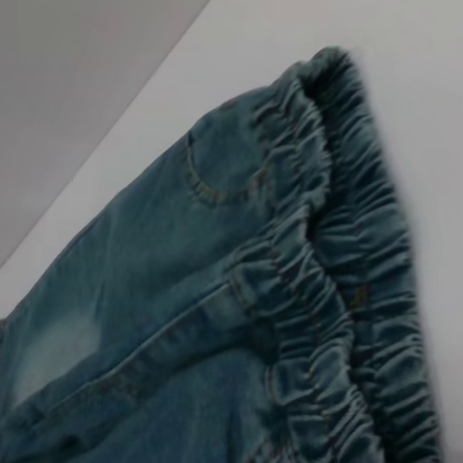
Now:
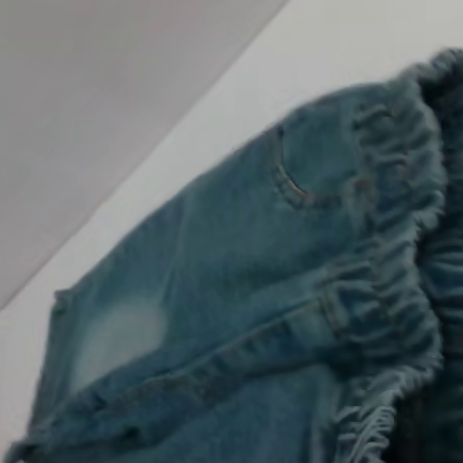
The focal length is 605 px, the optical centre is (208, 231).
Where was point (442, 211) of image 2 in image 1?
[328, 190]
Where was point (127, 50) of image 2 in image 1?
[42, 74]
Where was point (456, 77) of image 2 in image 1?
[333, 72]
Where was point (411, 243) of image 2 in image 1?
[302, 219]
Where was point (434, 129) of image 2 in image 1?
[316, 118]
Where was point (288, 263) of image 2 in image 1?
[205, 257]
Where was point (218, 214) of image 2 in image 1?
[141, 223]
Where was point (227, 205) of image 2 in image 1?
[149, 213]
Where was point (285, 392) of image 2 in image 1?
[207, 375]
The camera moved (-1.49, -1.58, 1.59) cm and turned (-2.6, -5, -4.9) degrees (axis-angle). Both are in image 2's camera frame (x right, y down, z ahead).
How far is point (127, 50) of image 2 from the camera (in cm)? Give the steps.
Same point in image 1: (42, 74)
Lens distortion: small
With the camera's turn undone = (42, 74) rotated by (2.6, 5, 4.9) degrees = (111, 36)
Parallax in x = 111 − 127 = -16 px
Pixels from centre = 111 − 208 = -97 px
Depth = (focal length × move right − pixels from centre × move ahead) ÷ parallax = (605 × (-1.49) − (-97) × 1.59) ÷ (-16) = (-901.45 − (-154.23)) ÷ (-16) = -747.22 ÷ (-16) = 46.7 cm
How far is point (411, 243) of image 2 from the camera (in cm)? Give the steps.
Same point in image 1: (302, 219)
Lens distortion: small
With the camera's turn undone = (302, 219) rotated by (2.6, 5, 4.9) degrees = (359, 202)
Parallax in x = 359 − 411 = -52 px
Pixels from centre = 359 − 208 = 151 px
Depth = (focal length × move right − pixels from centre × move ahead) ÷ parallax = (605 × (-1.49) − 151 × 1.59) ÷ (-52) = (-901.45 − 240.09) ÷ (-52) = -1141.54 ÷ (-52) = 22.0 cm
